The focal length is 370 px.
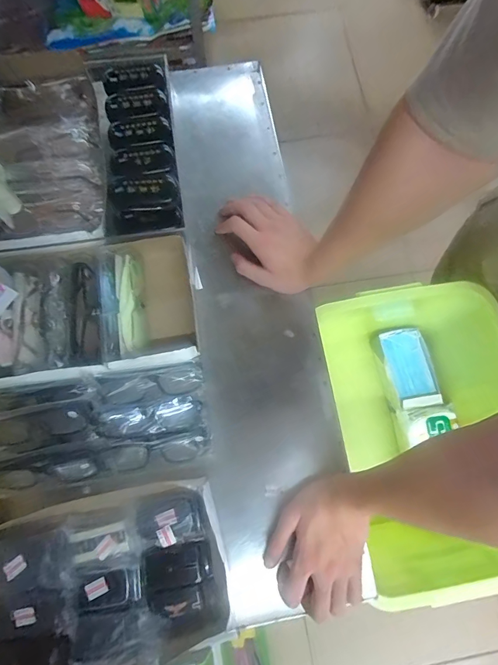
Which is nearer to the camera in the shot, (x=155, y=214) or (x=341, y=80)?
(x=155, y=214)

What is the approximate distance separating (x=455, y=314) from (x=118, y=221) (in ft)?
2.14

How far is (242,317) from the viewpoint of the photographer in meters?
0.53

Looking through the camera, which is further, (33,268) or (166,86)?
(166,86)

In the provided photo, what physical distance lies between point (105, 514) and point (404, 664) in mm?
1398

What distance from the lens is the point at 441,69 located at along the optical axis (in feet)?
0.82

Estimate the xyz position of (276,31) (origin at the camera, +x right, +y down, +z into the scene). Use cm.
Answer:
(11.4, -126.6, 155.8)

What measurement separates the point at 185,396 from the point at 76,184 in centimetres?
32.9

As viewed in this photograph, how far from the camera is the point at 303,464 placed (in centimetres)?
48.9

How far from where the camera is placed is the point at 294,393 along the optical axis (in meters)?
0.51

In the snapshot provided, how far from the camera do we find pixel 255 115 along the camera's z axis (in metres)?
0.59

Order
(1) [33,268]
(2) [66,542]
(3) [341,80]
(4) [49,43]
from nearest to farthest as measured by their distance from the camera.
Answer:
(2) [66,542]
(1) [33,268]
(4) [49,43]
(3) [341,80]

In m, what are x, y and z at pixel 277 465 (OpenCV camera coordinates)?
(0.038, 0.174, 0.487)

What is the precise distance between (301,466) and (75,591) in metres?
0.30

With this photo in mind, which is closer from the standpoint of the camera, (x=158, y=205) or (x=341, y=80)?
(x=158, y=205)

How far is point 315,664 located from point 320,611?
1.08 meters

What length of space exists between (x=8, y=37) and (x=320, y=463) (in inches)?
59.88

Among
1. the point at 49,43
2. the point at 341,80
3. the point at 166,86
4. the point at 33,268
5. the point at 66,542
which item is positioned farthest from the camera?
the point at 341,80

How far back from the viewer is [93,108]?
1.856 feet

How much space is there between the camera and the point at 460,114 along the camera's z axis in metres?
0.25

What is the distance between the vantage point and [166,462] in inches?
18.35

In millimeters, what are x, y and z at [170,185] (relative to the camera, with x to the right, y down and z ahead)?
(-99, -185, 465)

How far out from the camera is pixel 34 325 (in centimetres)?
47.4
